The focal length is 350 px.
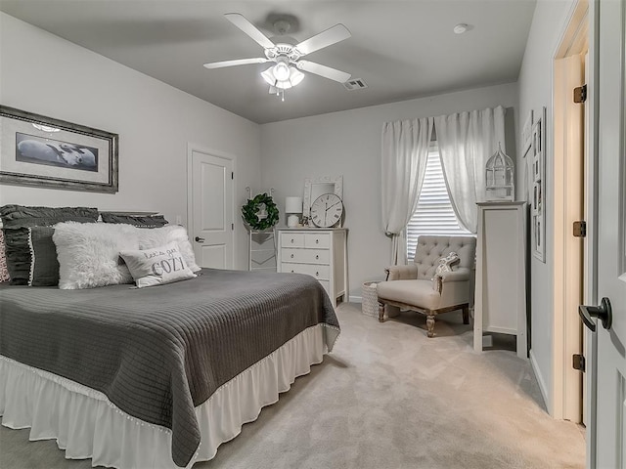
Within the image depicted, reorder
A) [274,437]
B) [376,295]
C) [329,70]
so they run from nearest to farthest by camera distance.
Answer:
[274,437]
[329,70]
[376,295]

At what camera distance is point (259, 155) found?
5.38 m

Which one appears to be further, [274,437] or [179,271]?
[179,271]

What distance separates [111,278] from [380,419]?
1.91 metres

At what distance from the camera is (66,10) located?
2.50m

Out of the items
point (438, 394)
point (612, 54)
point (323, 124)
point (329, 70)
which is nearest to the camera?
point (612, 54)

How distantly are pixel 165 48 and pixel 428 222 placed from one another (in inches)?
132

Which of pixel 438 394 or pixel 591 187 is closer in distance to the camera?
pixel 591 187

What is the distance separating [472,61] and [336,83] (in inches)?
53.6

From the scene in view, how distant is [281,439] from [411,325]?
2285 mm

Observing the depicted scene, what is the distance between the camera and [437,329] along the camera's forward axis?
357cm

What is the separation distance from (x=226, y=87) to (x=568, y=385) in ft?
13.0

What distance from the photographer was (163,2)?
242cm

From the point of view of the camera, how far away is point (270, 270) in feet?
17.2

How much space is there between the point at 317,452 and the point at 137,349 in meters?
0.96

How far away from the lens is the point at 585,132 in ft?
5.97

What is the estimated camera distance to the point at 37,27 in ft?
8.84

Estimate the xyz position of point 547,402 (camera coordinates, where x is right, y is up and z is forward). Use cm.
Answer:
(136, -97, 201)

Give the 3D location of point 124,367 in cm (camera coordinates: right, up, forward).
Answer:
(-77, -55, 142)

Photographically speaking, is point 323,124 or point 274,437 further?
point 323,124

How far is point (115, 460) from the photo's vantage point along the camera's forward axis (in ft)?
4.94

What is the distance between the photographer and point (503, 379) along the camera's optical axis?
241 centimetres

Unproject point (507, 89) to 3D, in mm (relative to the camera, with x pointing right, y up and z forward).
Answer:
(2155, 1612, 3855)
